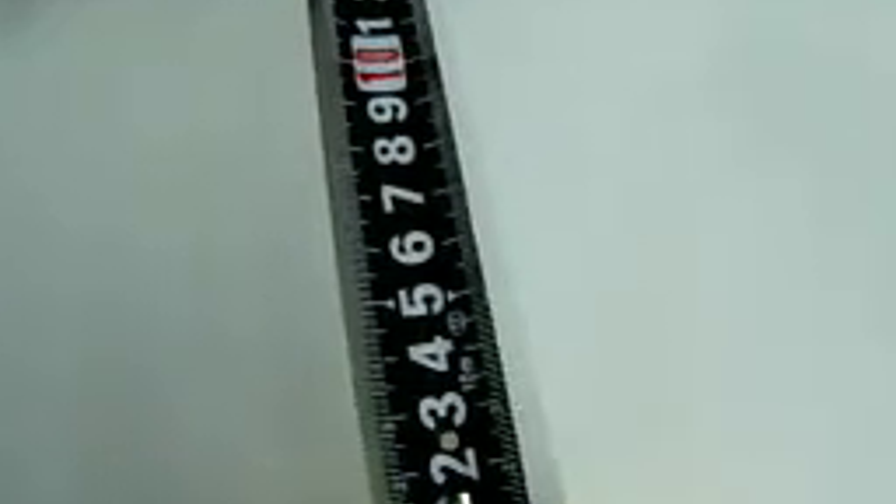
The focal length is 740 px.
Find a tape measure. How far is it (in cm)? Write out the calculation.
Pixel: (418, 313)
Endpoints: (336, 217), (463, 190)
Apparent size = sqrt((463 - 336)^2 + (217 - 190)^2) = 130 px
Actual size ≈ 2.3 cm
Depth = focal length * actual size / apparent size = 740 * 2.3 / 130 = 13.1 cm
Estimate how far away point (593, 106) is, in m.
0.159
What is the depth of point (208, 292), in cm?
14.7
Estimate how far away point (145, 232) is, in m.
0.152
